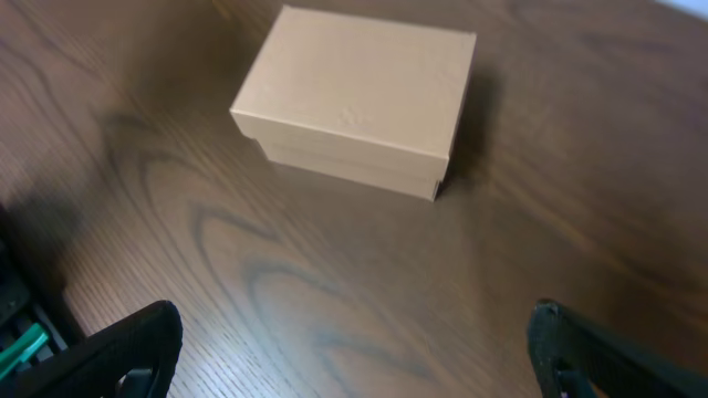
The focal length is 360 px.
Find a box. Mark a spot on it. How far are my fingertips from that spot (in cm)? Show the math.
Where the fingertips would meet: at (350, 329), depth ≈ 9.5 cm
Box: at (347, 104), depth ≈ 30.6 cm
Forward = object depth − fingertip depth = 30.6 − 9.5 = 21.1 cm
Right of the fingertips ≈ -0.2 cm
Down from the fingertips ≈ -11.4 cm
Total distance = √(forward² + right² + down²) = √(21.1² + (-0.2)² + (-11.4)²) = 24.0 cm
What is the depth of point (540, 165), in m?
0.380
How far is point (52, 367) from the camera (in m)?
0.062
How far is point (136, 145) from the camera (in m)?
0.445
